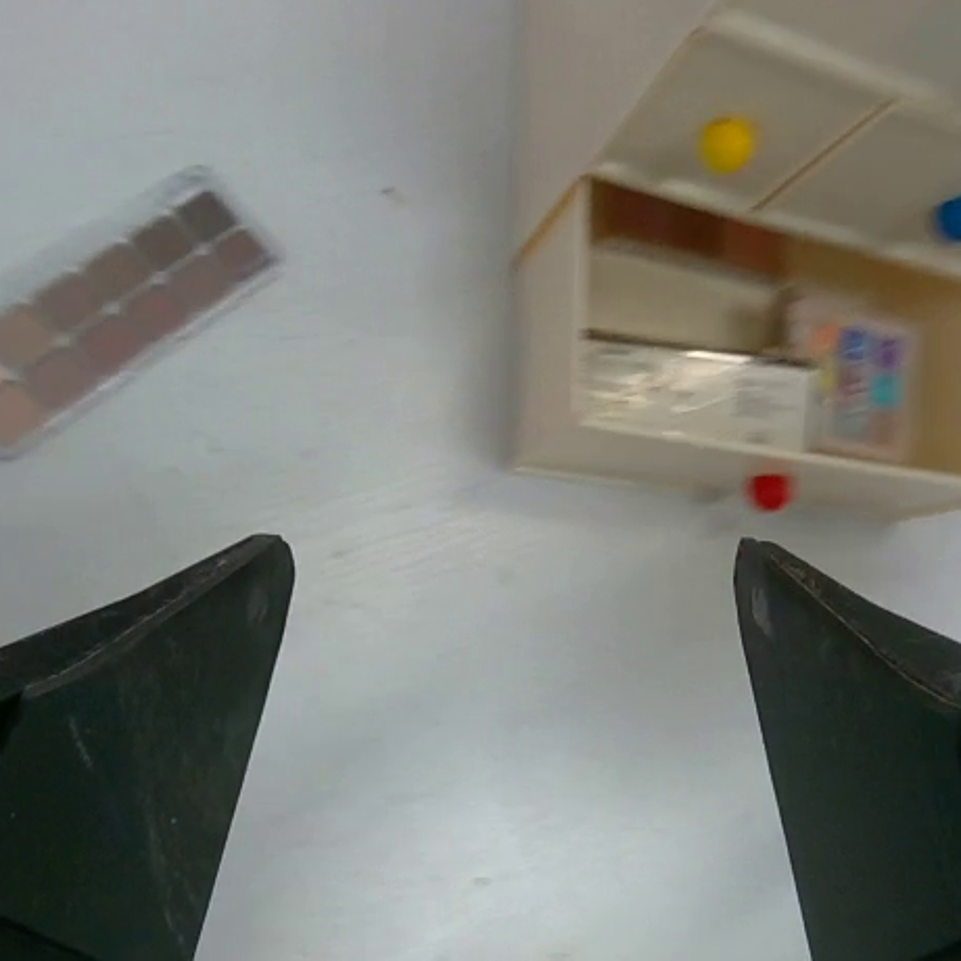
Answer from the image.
To avoid crossing, the arm entering from the image's right edge should take which object, the yellow knob or the long eyeshadow palette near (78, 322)? -> The yellow knob
Would rotating the camera to the left push the long eyeshadow palette further from the centre of view? -> No
Suppose the picture is drawn on a screen starting at its bottom row. Which shows up first, the long eyeshadow palette or the yellow knob? -> The long eyeshadow palette
